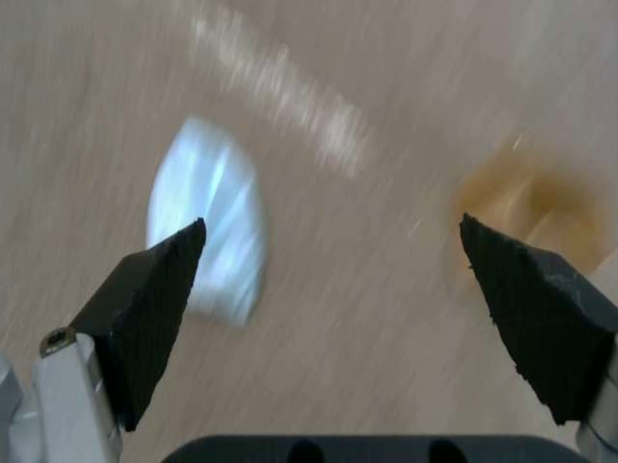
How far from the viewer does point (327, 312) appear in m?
0.28

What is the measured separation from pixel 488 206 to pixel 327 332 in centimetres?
19.0

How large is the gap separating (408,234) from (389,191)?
3.9 centimetres

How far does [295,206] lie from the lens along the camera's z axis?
287mm

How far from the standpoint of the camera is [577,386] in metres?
0.08

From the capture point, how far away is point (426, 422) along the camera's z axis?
292 millimetres

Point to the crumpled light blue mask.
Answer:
[208, 215]

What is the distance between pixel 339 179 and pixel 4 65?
27.1 centimetres

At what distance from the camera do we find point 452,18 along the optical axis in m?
0.40

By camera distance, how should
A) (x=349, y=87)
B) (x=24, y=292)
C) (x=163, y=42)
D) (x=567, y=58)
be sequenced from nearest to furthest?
(x=24, y=292) < (x=163, y=42) < (x=349, y=87) < (x=567, y=58)

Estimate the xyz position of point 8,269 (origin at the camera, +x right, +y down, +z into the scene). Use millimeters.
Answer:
(-205, 20, 211)

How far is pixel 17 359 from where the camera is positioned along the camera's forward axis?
0.20m

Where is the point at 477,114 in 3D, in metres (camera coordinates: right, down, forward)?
(0.209, -0.108, 0.388)

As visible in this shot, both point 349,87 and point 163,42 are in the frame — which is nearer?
point 163,42

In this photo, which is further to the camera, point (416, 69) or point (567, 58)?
point (567, 58)

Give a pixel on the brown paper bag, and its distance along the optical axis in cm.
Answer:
(534, 199), 30.3 cm

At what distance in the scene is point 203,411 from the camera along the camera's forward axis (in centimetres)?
23.4

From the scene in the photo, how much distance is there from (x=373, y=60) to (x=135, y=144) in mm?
249

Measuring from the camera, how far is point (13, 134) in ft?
0.74
